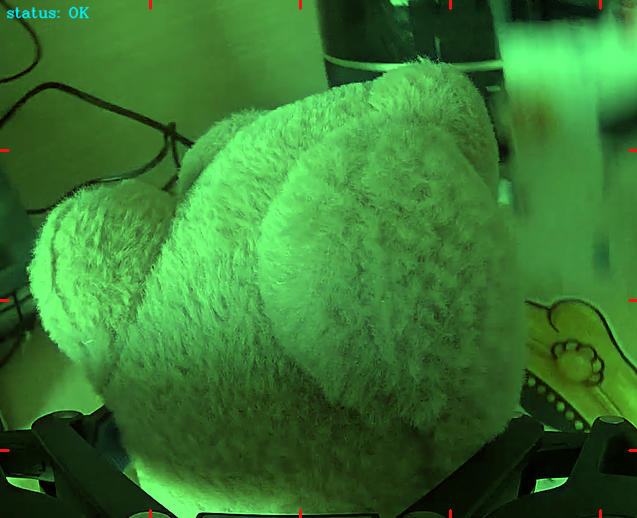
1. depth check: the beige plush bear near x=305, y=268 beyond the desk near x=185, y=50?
no
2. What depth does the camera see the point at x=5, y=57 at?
I'd estimate 0.327 meters.
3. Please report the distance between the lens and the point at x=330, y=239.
Close to 0.087 meters.
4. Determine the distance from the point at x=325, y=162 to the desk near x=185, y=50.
0.407 meters or so.
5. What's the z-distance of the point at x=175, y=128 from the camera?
Roughly 0.457 meters.
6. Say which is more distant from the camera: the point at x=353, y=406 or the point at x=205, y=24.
The point at x=205, y=24 lies farther out.
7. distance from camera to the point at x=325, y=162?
I'd say 0.092 meters.
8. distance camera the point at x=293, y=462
It's 0.089 meters away.
